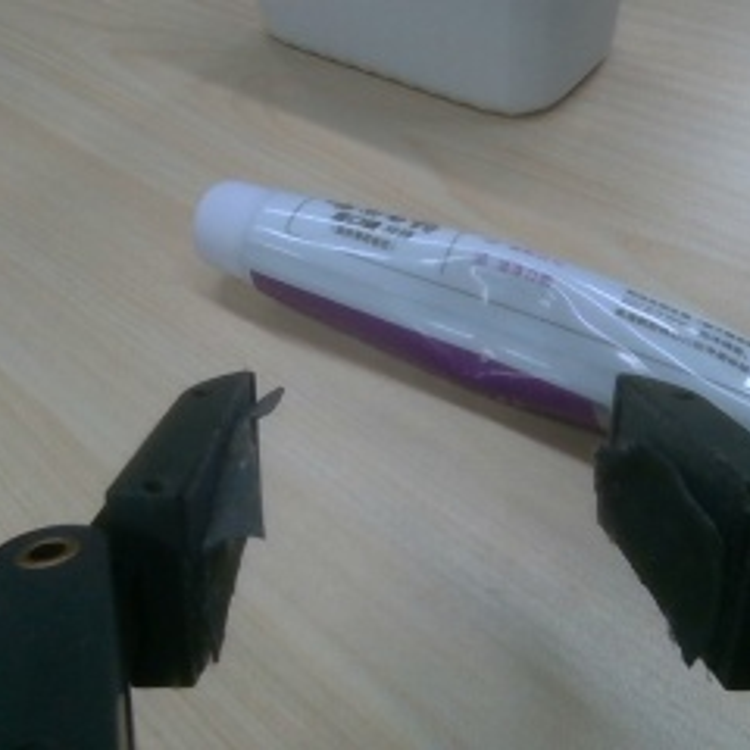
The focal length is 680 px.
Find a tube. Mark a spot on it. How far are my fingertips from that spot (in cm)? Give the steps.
Where the fingertips would meet: pixel (424, 414), depth ≈ 11.2 cm
Tube: pixel (510, 320), depth ≈ 16.2 cm
Ahead = object depth - fingertip depth = 16.2 - 11.2 = 5.0 cm
Right of the fingertips ≈ 2.5 cm
Down from the fingertips ≈ -1.9 cm
Total distance = sqrt(ahead^2 + right^2 + down^2) = sqrt(5.0^2 + 2.5^2 + (-1.9)^2) = 5.9 cm
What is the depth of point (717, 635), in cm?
7.4
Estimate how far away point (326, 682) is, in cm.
14.2
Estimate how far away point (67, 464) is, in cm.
18.1
